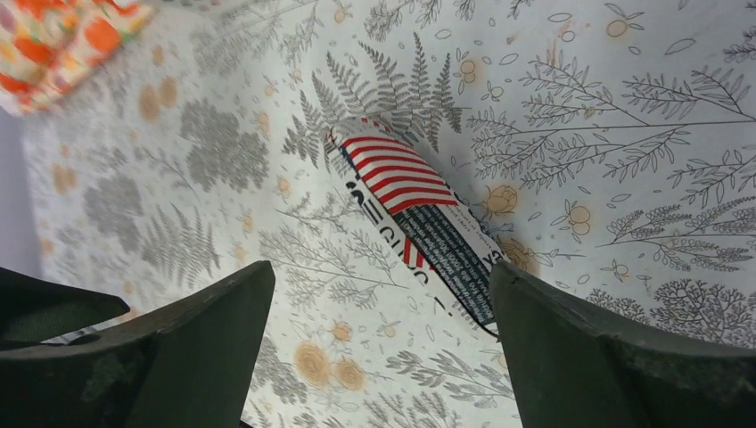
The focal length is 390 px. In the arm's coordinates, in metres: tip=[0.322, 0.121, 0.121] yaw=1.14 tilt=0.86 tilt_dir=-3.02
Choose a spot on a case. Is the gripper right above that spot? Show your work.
Case: pixel (410, 222)
Going straight down, the gripper lands at: (443, 235)
Gap right in the image ≈ -0.016 m
Gap up in the image ≈ 0.007 m
Image right, in the arm's axes = (cos(yaw), sin(yaw)) = (cos(1.14), sin(1.14)) = (0.418, 0.909)
Image up, in the arm's axes = (-sin(yaw), cos(yaw)) = (-0.909, 0.418)
Move = gap right * image right + gap up * image up = -0.016 * (0.418, 0.909) + 0.007 * (-0.909, 0.418) = (-0.013, -0.012) m
New position = tip + move = (0.322, 0.121) + (-0.013, -0.012) = (0.309, 0.109) m
Length of the move = sqrt((-0.013)^2 + (-0.012)^2) = 0.018 m
Lined up (within 0.02 m)? 0.018 < 0.02, so yes
